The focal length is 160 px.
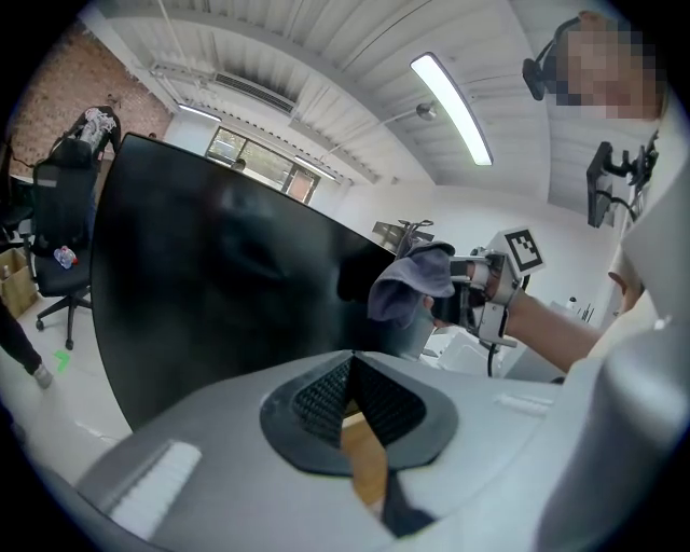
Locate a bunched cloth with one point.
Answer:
(411, 283)

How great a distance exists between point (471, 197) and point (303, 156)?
441.9 cm

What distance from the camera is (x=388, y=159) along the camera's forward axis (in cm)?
274.9

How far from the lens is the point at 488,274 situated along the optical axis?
166 millimetres

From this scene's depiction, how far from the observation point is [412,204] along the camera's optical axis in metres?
2.80

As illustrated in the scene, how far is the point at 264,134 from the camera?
10.990 ft

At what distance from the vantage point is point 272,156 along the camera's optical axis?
3989 mm

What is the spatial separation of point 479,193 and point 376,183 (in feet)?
8.32

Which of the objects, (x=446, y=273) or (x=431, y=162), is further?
(x=431, y=162)

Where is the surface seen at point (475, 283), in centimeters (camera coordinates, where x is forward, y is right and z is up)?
(17.2, 15.9, -1.1)

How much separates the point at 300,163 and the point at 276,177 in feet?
2.78

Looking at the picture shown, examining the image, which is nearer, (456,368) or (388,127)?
(456,368)

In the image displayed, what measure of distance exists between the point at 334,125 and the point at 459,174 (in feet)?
7.60

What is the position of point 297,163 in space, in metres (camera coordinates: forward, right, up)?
(4.359, -1.572, 3.445)

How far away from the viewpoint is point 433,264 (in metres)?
0.18

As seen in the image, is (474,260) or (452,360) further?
(452,360)

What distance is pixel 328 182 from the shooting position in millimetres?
4839

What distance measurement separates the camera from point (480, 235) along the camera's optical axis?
177.1cm
